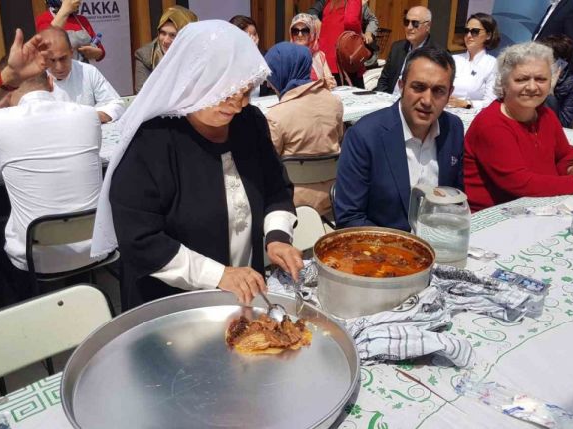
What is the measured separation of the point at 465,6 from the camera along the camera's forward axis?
488 inches

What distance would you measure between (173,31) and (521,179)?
10.8 ft

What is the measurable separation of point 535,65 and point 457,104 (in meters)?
2.31

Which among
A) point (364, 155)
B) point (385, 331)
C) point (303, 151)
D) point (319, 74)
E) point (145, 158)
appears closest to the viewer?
point (385, 331)

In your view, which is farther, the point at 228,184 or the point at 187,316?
the point at 228,184

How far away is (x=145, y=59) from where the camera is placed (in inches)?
220

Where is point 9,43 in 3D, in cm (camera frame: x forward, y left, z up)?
(654, 328, 203)

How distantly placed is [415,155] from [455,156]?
9.0 inches

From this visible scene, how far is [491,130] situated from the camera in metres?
2.87

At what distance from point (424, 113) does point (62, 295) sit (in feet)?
5.50

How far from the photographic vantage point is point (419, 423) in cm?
129

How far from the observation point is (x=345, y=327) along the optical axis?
1.47 m

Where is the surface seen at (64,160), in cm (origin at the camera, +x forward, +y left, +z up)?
(286, 115, 28)

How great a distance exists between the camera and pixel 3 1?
20.7 feet

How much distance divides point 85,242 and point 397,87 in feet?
13.5

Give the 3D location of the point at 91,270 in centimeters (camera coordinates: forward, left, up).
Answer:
(316, 111, -32)

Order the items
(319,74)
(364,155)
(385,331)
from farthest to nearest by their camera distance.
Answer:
(319,74)
(364,155)
(385,331)

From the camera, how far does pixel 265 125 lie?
211 centimetres

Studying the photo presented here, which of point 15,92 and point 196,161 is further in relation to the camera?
point 15,92

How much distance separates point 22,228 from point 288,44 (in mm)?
2121

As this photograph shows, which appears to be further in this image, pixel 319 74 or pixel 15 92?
pixel 319 74

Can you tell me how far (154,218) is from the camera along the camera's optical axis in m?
1.76

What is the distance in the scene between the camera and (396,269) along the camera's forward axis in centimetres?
165
